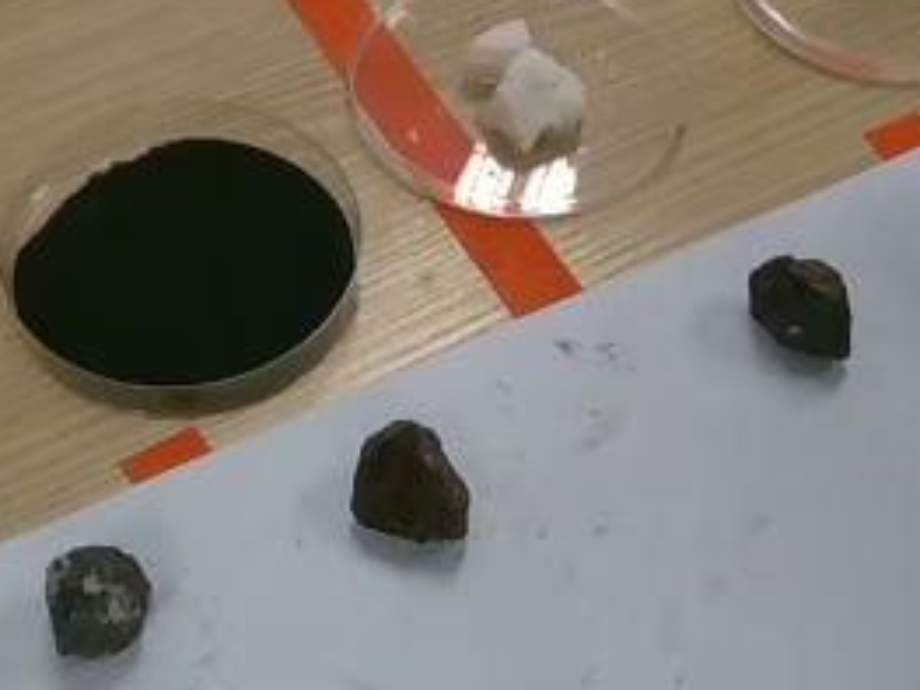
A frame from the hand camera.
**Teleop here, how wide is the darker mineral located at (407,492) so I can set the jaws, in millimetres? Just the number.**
24

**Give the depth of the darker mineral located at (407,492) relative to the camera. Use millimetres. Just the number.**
300

